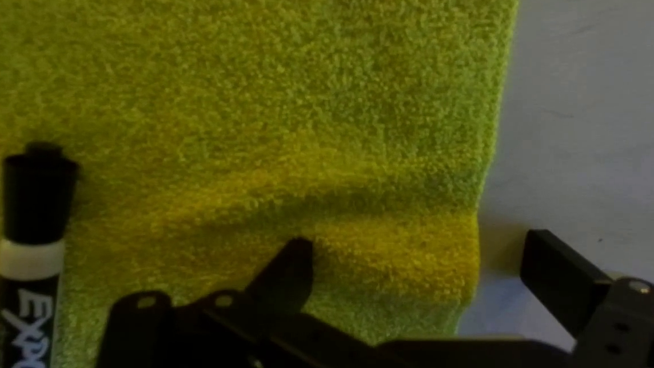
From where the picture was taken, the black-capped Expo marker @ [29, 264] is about 5 inches away.
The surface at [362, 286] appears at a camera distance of 6 inches.
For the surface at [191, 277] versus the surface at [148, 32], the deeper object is the surface at [191, 277].
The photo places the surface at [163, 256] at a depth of 6 inches.
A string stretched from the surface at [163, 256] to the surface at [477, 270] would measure 4 inches.
